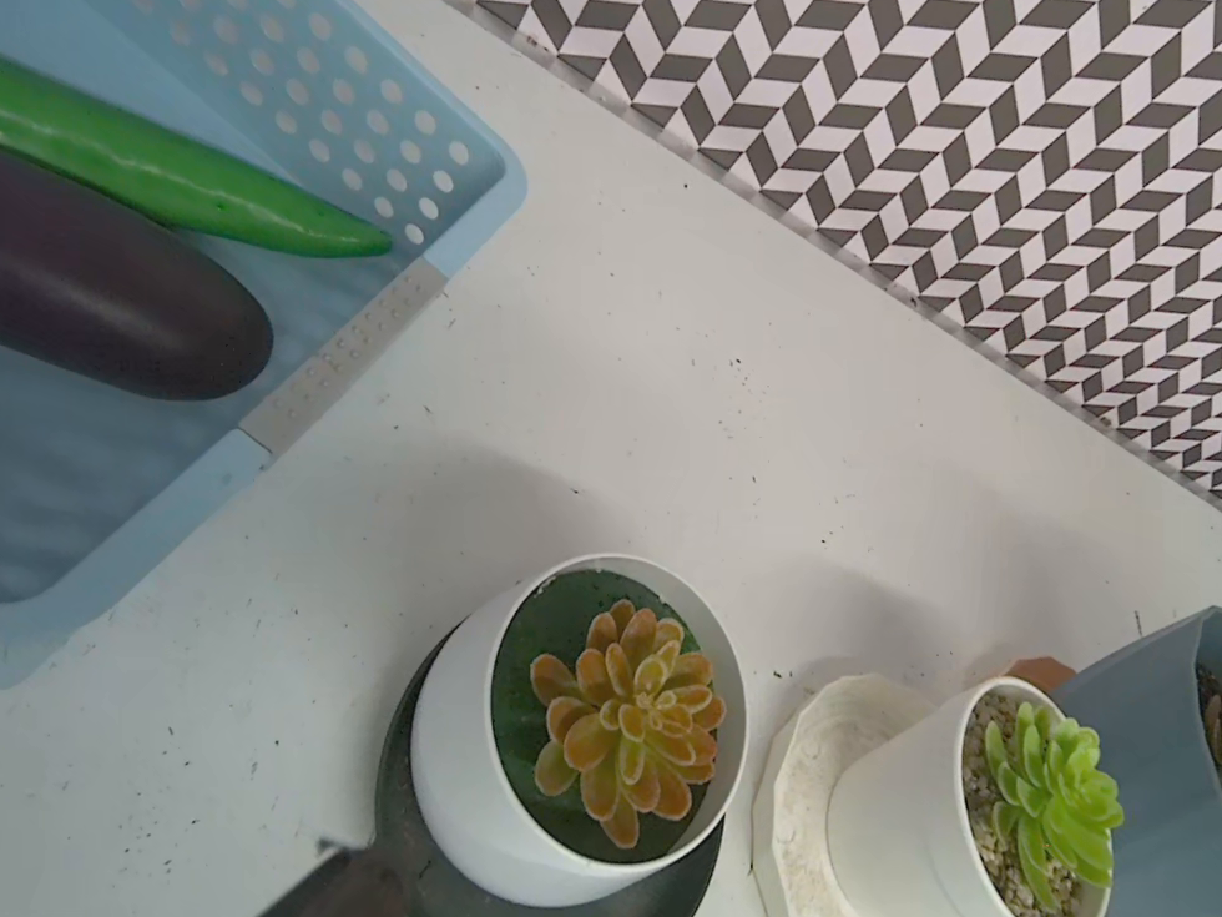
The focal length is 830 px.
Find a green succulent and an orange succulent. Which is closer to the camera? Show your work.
Green succulent: at (1053, 816), depth ~ 32.0 cm
Orange succulent: at (629, 711), depth ~ 25.2 cm
Compare the depths: 25.2 < 32.0
Closer to the camera: orange succulent
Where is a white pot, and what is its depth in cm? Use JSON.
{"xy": [912, 873], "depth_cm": 32.6}
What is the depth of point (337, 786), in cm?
27.1
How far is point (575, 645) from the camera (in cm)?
28.5
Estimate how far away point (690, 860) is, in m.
0.322
